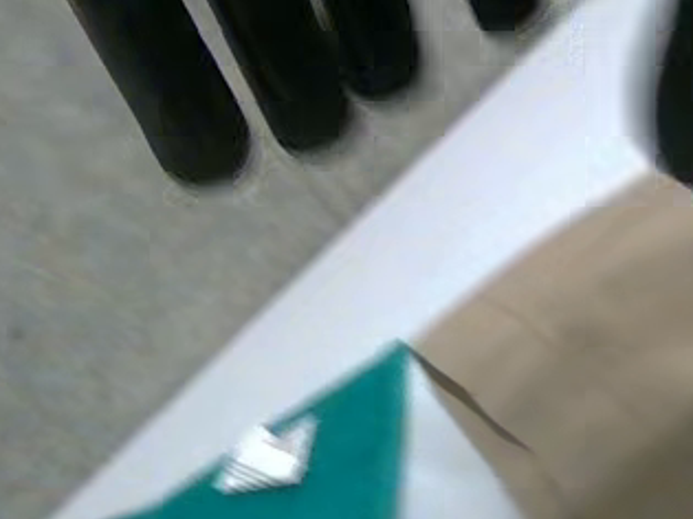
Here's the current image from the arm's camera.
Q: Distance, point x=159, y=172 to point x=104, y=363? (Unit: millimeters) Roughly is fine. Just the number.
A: 129
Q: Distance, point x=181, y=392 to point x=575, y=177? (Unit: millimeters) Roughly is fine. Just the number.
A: 316
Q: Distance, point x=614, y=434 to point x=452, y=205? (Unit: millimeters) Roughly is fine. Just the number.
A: 261
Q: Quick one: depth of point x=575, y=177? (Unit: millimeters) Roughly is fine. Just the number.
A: 413
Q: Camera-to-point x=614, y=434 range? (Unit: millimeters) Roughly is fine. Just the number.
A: 259
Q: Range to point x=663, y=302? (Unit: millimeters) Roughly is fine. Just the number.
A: 288
